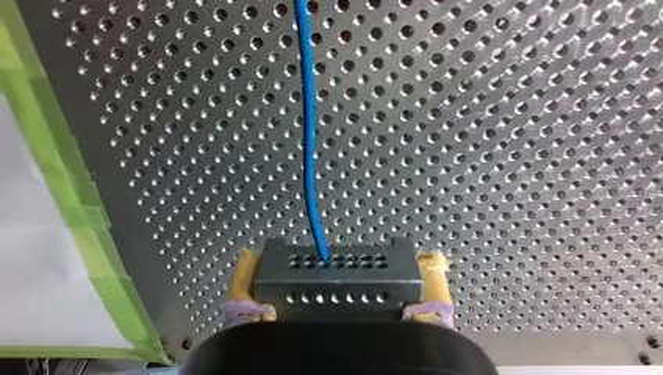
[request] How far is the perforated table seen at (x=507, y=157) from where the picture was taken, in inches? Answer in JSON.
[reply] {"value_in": 14.2}
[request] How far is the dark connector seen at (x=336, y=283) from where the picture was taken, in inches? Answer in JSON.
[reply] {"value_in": 4.3}
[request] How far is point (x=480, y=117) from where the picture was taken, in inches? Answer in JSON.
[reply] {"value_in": 13.5}
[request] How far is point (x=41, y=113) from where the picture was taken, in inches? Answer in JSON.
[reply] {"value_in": 14.3}
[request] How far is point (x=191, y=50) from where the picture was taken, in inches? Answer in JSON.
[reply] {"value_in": 12.8}
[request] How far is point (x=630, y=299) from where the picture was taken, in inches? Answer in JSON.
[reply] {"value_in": 17.8}
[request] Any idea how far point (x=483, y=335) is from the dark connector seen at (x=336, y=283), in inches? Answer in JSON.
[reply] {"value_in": 17.1}
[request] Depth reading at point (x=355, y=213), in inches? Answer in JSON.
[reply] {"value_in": 15.9}
